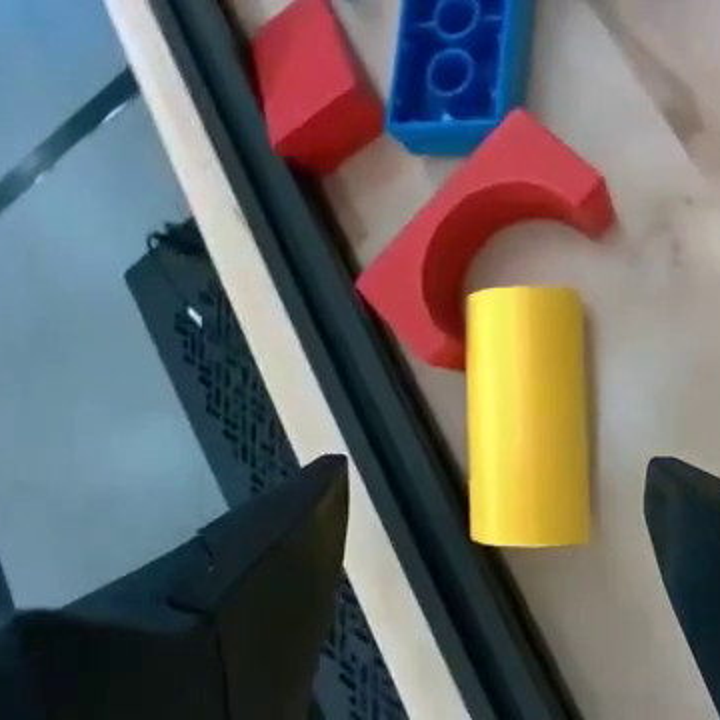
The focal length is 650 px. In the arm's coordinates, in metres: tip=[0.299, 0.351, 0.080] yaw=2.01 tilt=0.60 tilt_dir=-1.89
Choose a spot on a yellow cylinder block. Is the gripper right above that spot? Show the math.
Yellow cylinder block: pixel (525, 417)
Going straight down, the gripper lands at: (568, 457)
Offset right in the picture ~ -0.008 m
Offset up in the picture ~ 0.009 m
Picture right, in the arm's axes = (cos(yaw), sin(yaw)) = (cos(2.01), sin(2.01)) = (-0.425, 0.905)
Picture up, in the arm's axes = (-sin(yaw), cos(yaw)) = (-0.905, -0.425)
Move = offset right * picture right + offset up * picture up = -0.008 * (-0.425, 0.905) + 0.009 * (-0.905, -0.425) = (-0.005, -0.011) m
New position = tip + move = (0.299, 0.351) + (-0.005, -0.011) = (0.294, 0.340) m
Distance to move = sqrt((-0.005)**2 + (-0.011)**2) = 0.012 m
Lined up (within 0.02 m)? 0.012 < 0.02, so yes
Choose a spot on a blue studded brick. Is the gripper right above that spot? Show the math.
Blue studded brick: pixel (461, 73)
Going straight down, the gripper lands at: (568, 457)
Offset right in the picture ~ -0.029 m
Offset up in the picture ~ 0.101 m
Picture right, in the arm's axes = (cos(yaw), sin(yaw)) = (cos(2.01), sin(2.01)) = (-0.425, 0.905)
Picture up, in the arm's axes = (-sin(yaw), cos(yaw)) = (-0.905, -0.425)
Move = offset right * picture right + offset up * picture up = -0.029 * (-0.425, 0.905) + 0.101 * (-0.905, -0.425) = (-0.079, -0.069) m
New position = tip + move = (0.299, 0.351) + (-0.079, -0.069) = (0.220, 0.282) m
Distance to move = sqrt((-0.079)**2 + (-0.069)**2) = 0.105 m
Lined up (within 0.02 m)? 0.105 >= 0.02, so no
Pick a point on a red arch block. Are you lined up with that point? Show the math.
Red arch block: pixel (491, 217)
Going straight down, the gripper lands at: (568, 457)
Offset right in the picture ~ -0.022 m
Offset up in the picture ~ 0.061 m
Picture right, in the arm's axes = (cos(yaw), sin(yaw)) = (cos(2.01), sin(2.01)) = (-0.425, 0.905)
Picture up, in the arm's axes = (-sin(yaw), cos(yaw)) = (-0.905, -0.425)
Move = offset right * picture right + offset up * picture up = -0.022 * (-0.425, 0.905) + 0.061 * (-0.905, -0.425) = (-0.046, -0.046) m
New position = tip + move = (0.299, 0.351) + (-0.046, -0.046) = (0.253, 0.305) m
Distance to move = sqrt((-0.046)**2 + (-0.046)**2) = 0.065 m
Lined up (within 0.02 m)? 0.065 >= 0.02, so no
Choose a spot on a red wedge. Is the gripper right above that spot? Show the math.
Red wedge: pixel (313, 81)
Going straight down, the gripper lands at: (568, 457)
Offset right in the picture ~ -0.071 m
Offset up in the picture ~ 0.104 m
Picture right, in the arm's axes = (cos(yaw), sin(yaw)) = (cos(2.01), sin(2.01)) = (-0.425, 0.905)
Picture up, in the arm's axes = (-sin(yaw), cos(yaw)) = (-0.905, -0.425)
Move = offset right * picture right + offset up * picture up = -0.071 * (-0.425, 0.905) + 0.104 * (-0.905, -0.425) = (-0.064, -0.108) m
New position = tip + move = (0.299, 0.351) + (-0.064, -0.108) = (0.235, 0.243) m
Distance to move = sqrt((-0.064)**2 + (-0.108)**2) = 0.126 m
Lined up (within 0.02 m)? 0.126 >= 0.02, so no
